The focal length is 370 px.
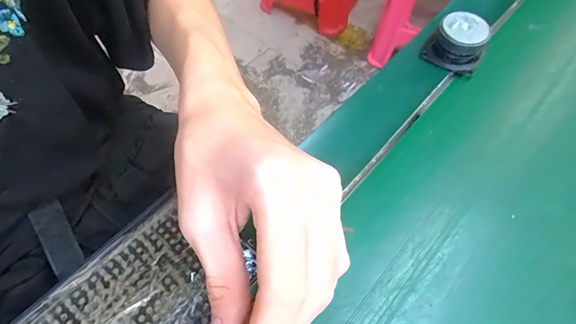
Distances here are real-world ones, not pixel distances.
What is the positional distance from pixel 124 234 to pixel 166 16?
16.6 cm

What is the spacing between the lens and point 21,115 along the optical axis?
0.258m

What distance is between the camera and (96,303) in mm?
232

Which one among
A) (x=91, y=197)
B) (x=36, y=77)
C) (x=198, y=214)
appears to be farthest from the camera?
(x=91, y=197)

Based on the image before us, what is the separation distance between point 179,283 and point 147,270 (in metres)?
0.024

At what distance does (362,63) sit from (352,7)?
274mm

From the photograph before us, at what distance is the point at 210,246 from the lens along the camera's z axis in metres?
0.172

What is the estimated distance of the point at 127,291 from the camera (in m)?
0.234

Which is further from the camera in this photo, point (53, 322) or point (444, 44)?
point (444, 44)

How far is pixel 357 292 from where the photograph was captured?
23.9 cm

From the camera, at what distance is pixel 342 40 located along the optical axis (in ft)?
4.565

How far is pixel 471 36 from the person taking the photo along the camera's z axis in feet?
1.006

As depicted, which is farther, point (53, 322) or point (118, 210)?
point (118, 210)

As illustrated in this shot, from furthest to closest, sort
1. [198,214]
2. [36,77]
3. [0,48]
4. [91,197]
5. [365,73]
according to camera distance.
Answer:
1. [365,73]
2. [91,197]
3. [36,77]
4. [0,48]
5. [198,214]

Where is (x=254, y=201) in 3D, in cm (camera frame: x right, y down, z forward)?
(-1.3, 1.5, 14.6)

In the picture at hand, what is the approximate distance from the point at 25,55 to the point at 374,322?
27.8 cm

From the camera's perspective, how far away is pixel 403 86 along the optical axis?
0.329 m

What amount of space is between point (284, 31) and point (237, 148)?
130.7 centimetres

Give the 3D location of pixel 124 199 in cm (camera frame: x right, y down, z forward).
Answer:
(-16.6, 3.8, 37.9)

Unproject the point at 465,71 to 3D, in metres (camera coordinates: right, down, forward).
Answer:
(0.157, -0.080, 0.319)

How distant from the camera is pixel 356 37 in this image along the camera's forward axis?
1381 millimetres

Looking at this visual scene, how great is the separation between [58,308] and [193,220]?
0.422ft

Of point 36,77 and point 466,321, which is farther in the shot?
point 36,77
